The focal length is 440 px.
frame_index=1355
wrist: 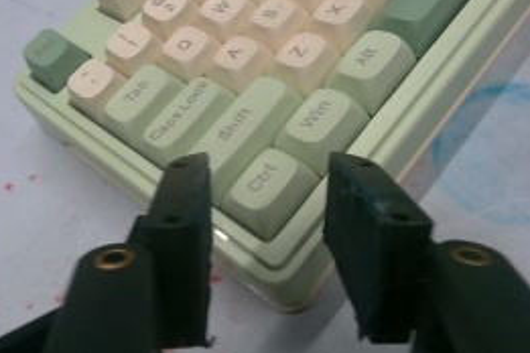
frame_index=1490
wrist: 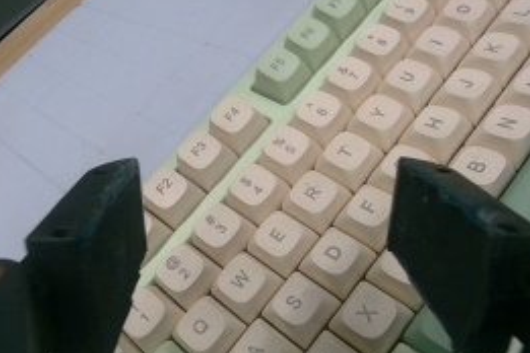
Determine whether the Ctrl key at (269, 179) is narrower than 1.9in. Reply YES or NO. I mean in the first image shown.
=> YES
